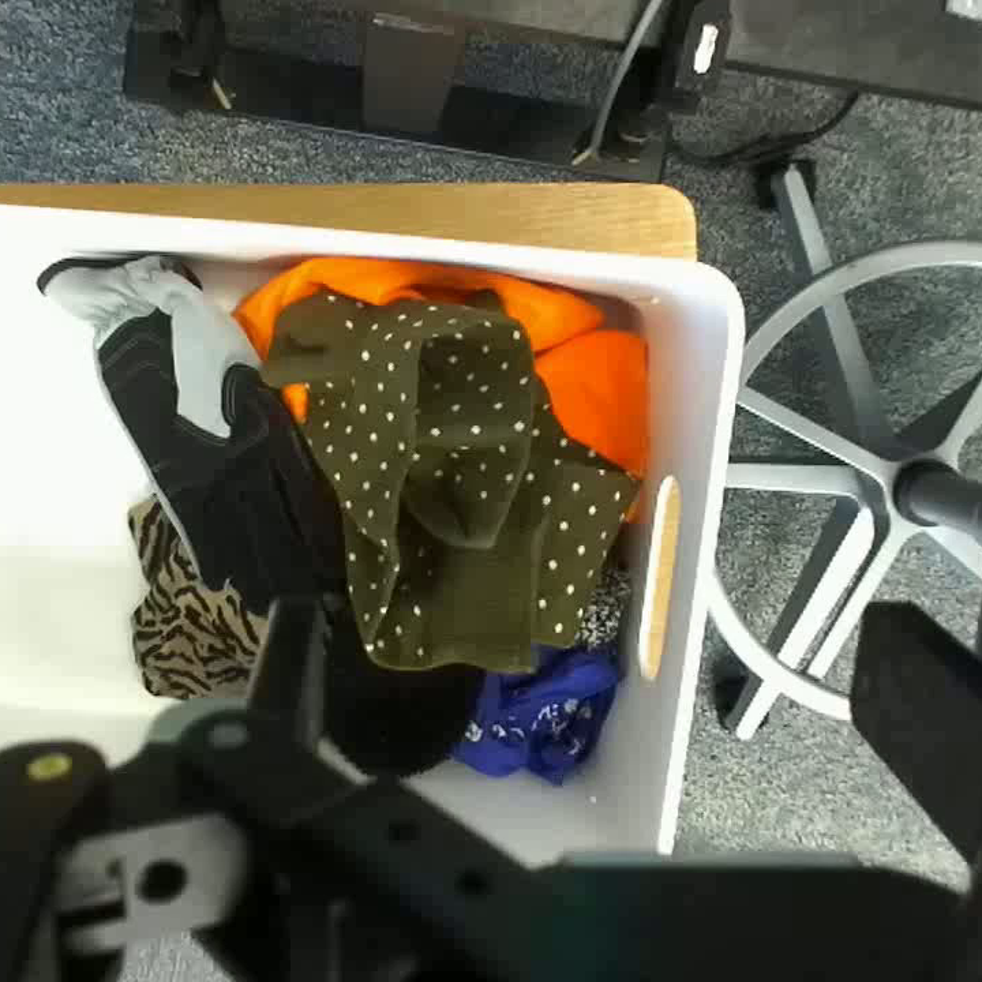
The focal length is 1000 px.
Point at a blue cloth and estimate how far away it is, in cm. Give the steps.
Pixel: (543, 718)
Edges: (487, 679), (599, 734)
Span in the image = sqrt((599 - 487)**2 + (734 - 679)**2) = 125 px
Physical span ~ 7.1 cm
Depth = focal length * physical span / span in the image = 1000 * 7.1 / 125 = 56.8 cm
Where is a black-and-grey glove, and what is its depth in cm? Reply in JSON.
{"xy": [213, 449], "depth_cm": 52.7}
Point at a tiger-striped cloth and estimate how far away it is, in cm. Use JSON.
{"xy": [188, 621], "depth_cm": 55.6}
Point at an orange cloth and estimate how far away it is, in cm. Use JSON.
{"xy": [598, 398], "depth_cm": 50.7}
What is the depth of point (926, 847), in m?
1.388
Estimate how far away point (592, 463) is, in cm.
49.0
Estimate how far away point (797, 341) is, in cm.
121.0
